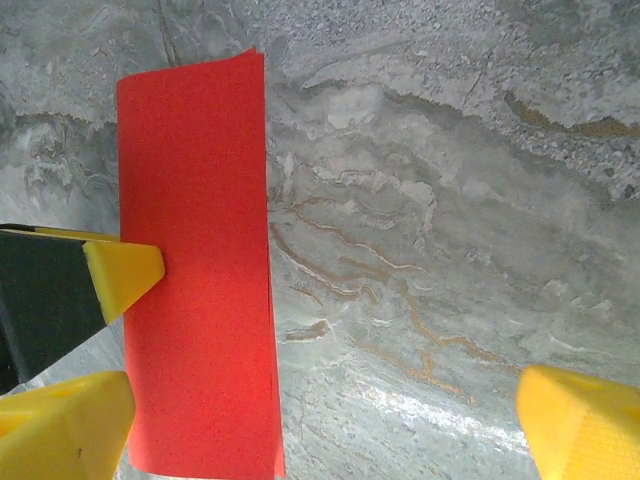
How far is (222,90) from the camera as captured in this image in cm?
18.8

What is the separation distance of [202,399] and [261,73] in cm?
15.9

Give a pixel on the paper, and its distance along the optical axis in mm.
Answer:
(205, 340), 191 mm

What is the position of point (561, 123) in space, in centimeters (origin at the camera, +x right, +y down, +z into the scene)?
(6.7, -3.3, 10.9)

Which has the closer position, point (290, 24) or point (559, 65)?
point (559, 65)

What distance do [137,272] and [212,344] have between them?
0.049 m

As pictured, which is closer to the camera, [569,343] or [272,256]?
[569,343]

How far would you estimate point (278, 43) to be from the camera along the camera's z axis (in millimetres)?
171

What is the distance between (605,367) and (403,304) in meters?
0.060

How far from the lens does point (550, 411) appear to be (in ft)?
0.269

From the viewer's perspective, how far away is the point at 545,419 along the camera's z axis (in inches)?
3.30

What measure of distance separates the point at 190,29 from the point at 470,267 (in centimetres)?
18.9

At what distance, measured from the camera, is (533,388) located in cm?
8.8

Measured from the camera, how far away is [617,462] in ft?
0.212

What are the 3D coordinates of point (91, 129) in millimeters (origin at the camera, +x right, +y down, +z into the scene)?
(-166, -80, 280)

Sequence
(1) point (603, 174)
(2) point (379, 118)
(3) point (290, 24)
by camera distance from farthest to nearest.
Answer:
1. (3) point (290, 24)
2. (2) point (379, 118)
3. (1) point (603, 174)

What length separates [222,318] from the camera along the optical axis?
7.35 inches

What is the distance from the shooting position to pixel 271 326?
6.96 inches
